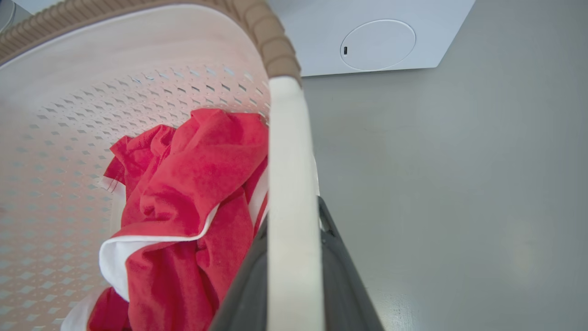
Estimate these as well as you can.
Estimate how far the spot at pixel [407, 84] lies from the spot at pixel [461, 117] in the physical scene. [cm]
5.4 centimetres
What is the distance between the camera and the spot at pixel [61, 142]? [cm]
19.9 centimetres
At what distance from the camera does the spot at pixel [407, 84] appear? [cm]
20.7 centimetres
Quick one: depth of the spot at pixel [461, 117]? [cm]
19.0 centimetres
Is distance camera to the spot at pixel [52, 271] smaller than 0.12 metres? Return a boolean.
false
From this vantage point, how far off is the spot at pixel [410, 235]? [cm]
19.0 centimetres
